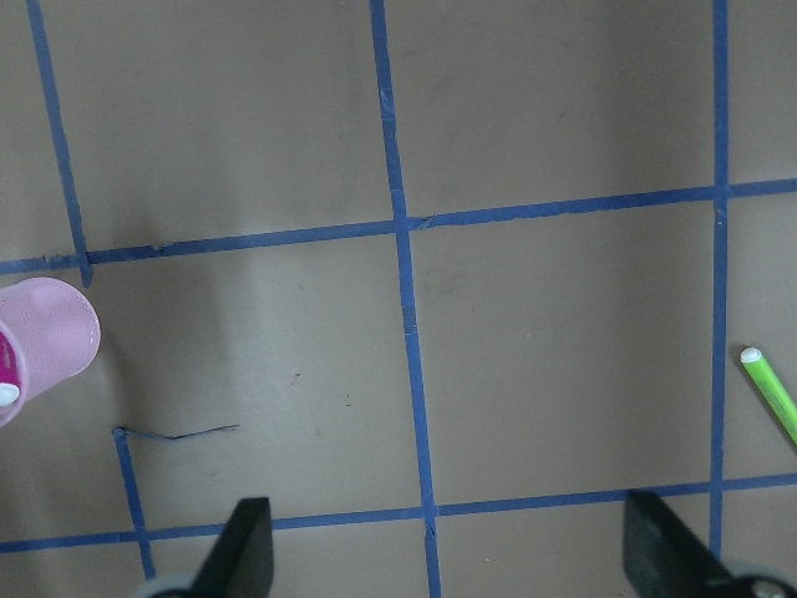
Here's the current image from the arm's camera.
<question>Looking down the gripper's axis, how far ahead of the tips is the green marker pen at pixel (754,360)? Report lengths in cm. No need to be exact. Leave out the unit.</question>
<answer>28</answer>
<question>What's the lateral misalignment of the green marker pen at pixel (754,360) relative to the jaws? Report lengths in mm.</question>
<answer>right: 255</answer>
